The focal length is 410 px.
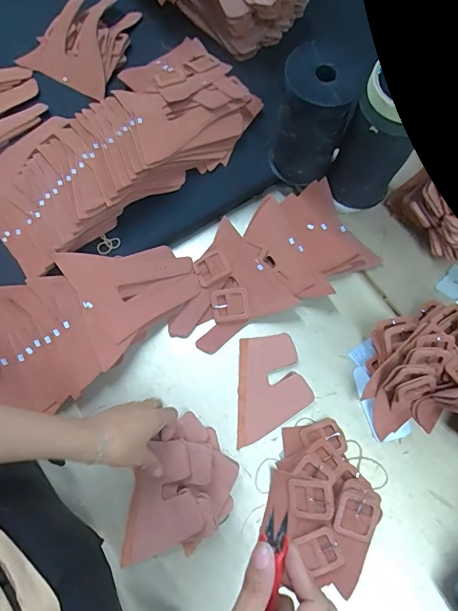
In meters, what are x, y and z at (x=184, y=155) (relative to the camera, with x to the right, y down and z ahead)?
(-0.065, -0.220, 0.602)

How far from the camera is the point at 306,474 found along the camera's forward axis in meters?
0.51

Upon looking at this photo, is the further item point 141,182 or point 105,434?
point 141,182

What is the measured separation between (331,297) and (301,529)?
31.0 cm

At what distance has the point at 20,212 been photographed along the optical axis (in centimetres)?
60.2

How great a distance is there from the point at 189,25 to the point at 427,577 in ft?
3.00

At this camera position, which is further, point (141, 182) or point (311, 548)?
point (141, 182)

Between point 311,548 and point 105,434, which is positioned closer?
point 105,434

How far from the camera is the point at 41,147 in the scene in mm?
623

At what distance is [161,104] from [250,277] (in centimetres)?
29.6

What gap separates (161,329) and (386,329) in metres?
0.30

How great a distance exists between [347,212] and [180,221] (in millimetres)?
261

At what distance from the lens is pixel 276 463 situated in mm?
536

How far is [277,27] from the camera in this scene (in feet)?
2.22

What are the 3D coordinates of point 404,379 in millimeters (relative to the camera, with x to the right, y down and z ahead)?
(211, 90, 494)

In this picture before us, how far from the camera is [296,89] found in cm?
49.1

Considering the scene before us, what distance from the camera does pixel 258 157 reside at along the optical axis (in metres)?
0.65

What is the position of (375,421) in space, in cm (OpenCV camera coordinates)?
(19.3, 15.3, 54.0)

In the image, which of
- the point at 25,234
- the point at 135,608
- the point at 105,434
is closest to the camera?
the point at 105,434

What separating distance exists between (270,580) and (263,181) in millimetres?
529

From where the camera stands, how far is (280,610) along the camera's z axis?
306 millimetres

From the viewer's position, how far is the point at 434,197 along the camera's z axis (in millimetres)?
550

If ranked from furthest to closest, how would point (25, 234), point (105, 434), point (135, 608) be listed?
point (25, 234) > point (135, 608) > point (105, 434)
